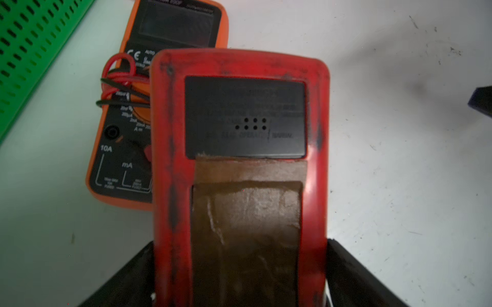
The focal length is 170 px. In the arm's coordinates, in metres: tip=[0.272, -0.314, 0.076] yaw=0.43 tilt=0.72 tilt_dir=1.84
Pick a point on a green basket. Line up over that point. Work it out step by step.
Green basket: at (38, 23)
Going straight down, the gripper lands at: (233, 226)
Gap right in the picture ~ -0.166 m
Gap up in the picture ~ 0.156 m
Picture right, in the arm's axes = (cos(yaw), sin(yaw)) = (cos(0.43), sin(0.43)) = (0.909, 0.417)
Picture up, in the arm's axes = (-sin(yaw), cos(yaw)) = (-0.417, 0.909)
Move = gap right * picture right + gap up * picture up = -0.166 * (0.909, 0.417) + 0.156 * (-0.417, 0.909) = (-0.216, 0.073) m
Target = tip + move = (0.272, -0.314) + (-0.216, 0.073) = (0.056, -0.241) m
Length of the move = sqrt((-0.216)**2 + 0.073**2) = 0.228 m
Lined up already (within 0.02 m)? 0.228 >= 0.02, so no
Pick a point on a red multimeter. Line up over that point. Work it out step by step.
Red multimeter: at (239, 105)
Going straight down, the gripper lands at: (233, 226)
Gap right in the picture ~ -0.007 m (measured in the arm's xy plane; from this camera angle, the point appears right of the landing spot)
Gap up in the picture ~ 0.059 m
Picture right, in the arm's axes = (cos(yaw), sin(yaw)) = (cos(0.43), sin(0.43)) = (0.909, 0.417)
Picture up, in the arm's axes = (-sin(yaw), cos(yaw)) = (-0.417, 0.909)
Move = gap right * picture right + gap up * picture up = -0.007 * (0.909, 0.417) + 0.059 * (-0.417, 0.909) = (-0.031, 0.051) m
Target = tip + move = (0.272, -0.314) + (-0.031, 0.051) = (0.241, -0.263) m
Length of the move = sqrt((-0.031)**2 + 0.051**2) = 0.060 m
Lined up already (within 0.02 m)? 0.060 >= 0.02, so no
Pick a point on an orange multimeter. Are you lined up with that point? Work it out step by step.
Orange multimeter: at (166, 23)
Going straight down, the gripper lands at: (233, 226)
Gap right in the picture ~ -0.061 m
Gap up in the picture ~ 0.157 m
Picture right, in the arm's axes = (cos(yaw), sin(yaw)) = (cos(0.43), sin(0.43)) = (0.909, 0.417)
Picture up, in the arm's axes = (-sin(yaw), cos(yaw)) = (-0.417, 0.909)
Move = gap right * picture right + gap up * picture up = -0.061 * (0.909, 0.417) + 0.157 * (-0.417, 0.909) = (-0.121, 0.117) m
Target = tip + move = (0.272, -0.314) + (-0.121, 0.117) = (0.151, -0.197) m
Length of the move = sqrt((-0.121)**2 + 0.117**2) = 0.168 m
Lined up (within 0.02 m)? 0.168 >= 0.02, so no
